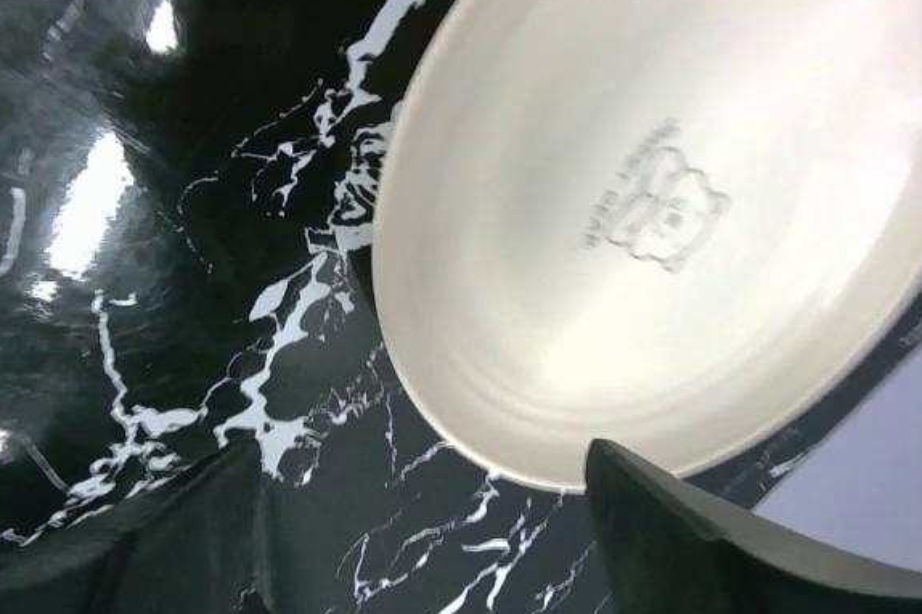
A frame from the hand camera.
Horizontally, the white plate near 656,209 is offset from the gripper to the right.
Depth-wise, along the approach, the white plate near 656,209 lies in front of the fingers by 94 mm.
